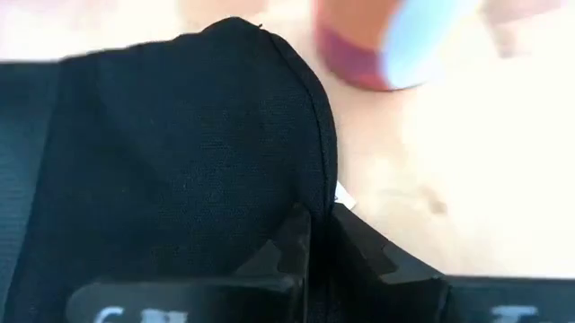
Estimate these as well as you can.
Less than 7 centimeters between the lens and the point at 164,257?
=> No
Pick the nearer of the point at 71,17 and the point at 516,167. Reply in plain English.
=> The point at 516,167 is closer.
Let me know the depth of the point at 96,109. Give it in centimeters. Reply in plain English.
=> Roughly 13.0 centimeters from the viewpoint.
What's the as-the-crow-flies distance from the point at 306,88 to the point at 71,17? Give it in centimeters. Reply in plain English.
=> Looks like 14.0 centimeters.
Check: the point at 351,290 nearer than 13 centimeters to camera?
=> Yes
